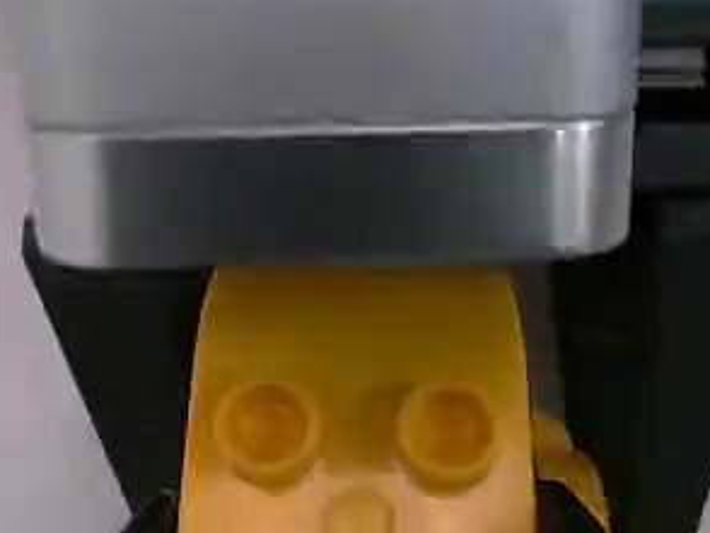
How far does the point at (x=85, y=194) lie from the point of view of this shot? Roughly is fine.
=> About 6 cm.
Do you think the point at (x=691, y=189) or the yellow block at (x=358, y=526) is closer to the camera?
=> The yellow block at (x=358, y=526).
What depth would a depth sensor at the camera report for the point at (x=696, y=505)? Roughly is fine.
=> About 13 cm.
Need depth of the point at (x=551, y=198) from the camera. Roughly is fine.
=> About 6 cm.
Please tell me the depth of the point at (x=228, y=78) as seen from the camera. Roughly is fine.
=> About 6 cm.
What's the straight distance from the point at (x=658, y=280) over to the yellow block at (x=358, y=526)? Roughly is fine.
=> About 5 cm.
I want the one farther from the camera, the point at (x=228, y=428) or the point at (x=658, y=280).
=> The point at (x=658, y=280).
Measure how far the point at (x=85, y=194) and the point at (x=551, y=198) are from each other. Roughly is fine.
=> About 3 cm.
